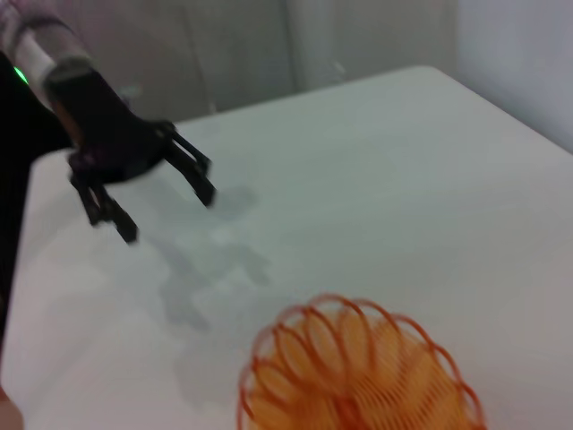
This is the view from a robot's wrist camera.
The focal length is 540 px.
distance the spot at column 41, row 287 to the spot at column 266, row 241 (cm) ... 21.8
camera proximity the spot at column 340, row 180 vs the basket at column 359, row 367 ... basket at column 359, row 367
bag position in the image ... no bag visible
